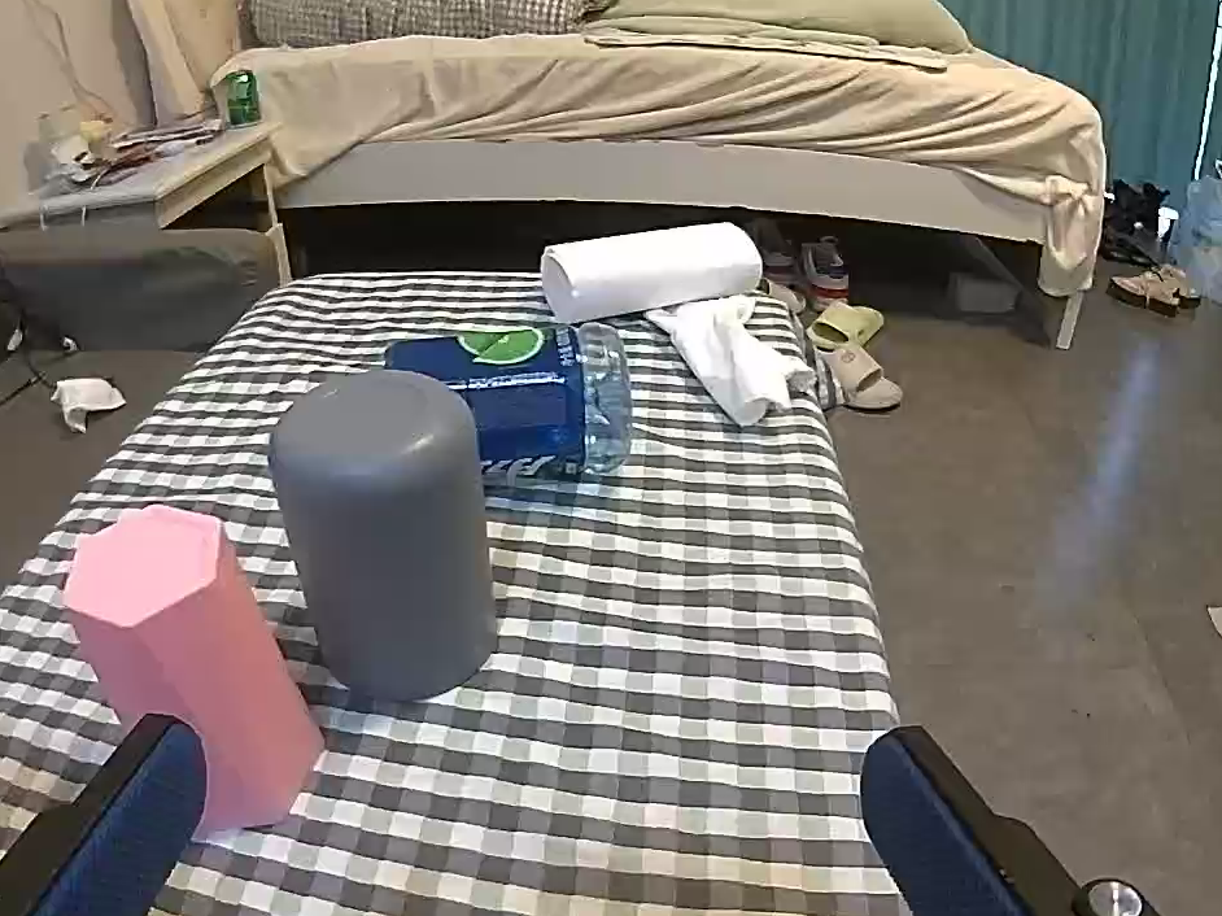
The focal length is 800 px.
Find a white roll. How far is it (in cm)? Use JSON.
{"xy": [677, 265], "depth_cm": 50.4}
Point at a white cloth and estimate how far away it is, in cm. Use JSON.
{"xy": [749, 376], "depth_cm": 41.2}
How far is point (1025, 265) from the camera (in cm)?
167.6
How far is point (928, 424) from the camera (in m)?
1.334
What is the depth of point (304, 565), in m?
0.258
